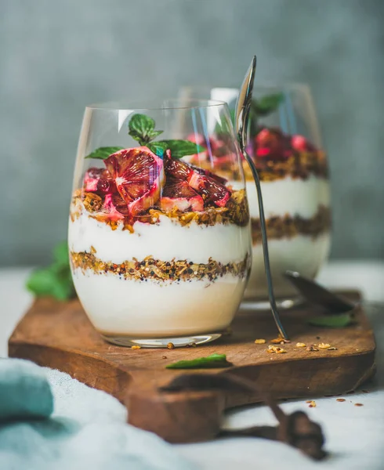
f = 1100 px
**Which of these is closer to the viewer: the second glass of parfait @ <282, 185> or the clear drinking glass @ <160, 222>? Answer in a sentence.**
When the second glass of parfait @ <282, 185> and the clear drinking glass @ <160, 222> are compared by distance to the camera, the closer is the clear drinking glass.

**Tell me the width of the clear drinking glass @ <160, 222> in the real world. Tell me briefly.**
The clear drinking glass @ <160, 222> measures 8 centimeters across.

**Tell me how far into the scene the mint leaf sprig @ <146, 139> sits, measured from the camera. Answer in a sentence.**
In camera coordinates, the mint leaf sprig @ <146, 139> has a depth of 50 centimeters.

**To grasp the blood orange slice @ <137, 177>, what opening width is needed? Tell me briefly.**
Width-wise, the blood orange slice @ <137, 177> comes in at 3 centimeters.

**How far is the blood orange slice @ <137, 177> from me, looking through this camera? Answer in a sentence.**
Measured from the camera, the blood orange slice @ <137, 177> is 49 centimeters away.

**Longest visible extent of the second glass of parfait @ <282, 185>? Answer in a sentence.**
The length of the second glass of parfait @ <282, 185> is about 12 centimeters.

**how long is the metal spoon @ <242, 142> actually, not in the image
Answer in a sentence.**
The longest measurement of the metal spoon @ <242, 142> is around 13 centimeters.

